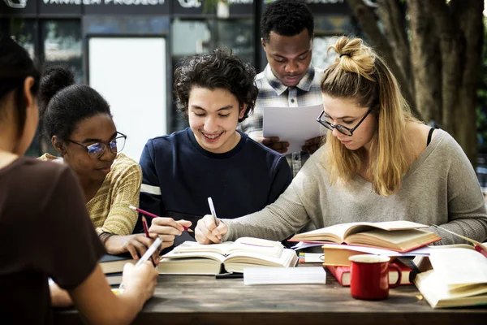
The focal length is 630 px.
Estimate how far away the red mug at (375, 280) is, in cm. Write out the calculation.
Edges: (350, 277), (401, 277)
Real size ≈ 15.8 cm
Size in the image = 401 - 350 = 51 px
Distance from the camera = focal length · real size / size in the image = 630 · 15.8 / 51 = 195.2 cm
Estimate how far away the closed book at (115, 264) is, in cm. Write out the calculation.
Edges: (100, 261), (136, 261)
Real size ≈ 12.3 cm
Size in the image = 136 - 100 = 36 px
Distance from the camera = focal length · real size / size in the image = 630 · 12.3 / 36 = 215.2 cm
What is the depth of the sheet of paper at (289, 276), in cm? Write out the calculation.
Edges: (242, 276), (326, 275)
Real size ≈ 28.6 cm
Size in the image = √((326 - 242)² + (276 - 275)²) = 84 px
Distance from the camera = focal length · real size / size in the image = 630 · 28.6 / 84 = 214.5 cm
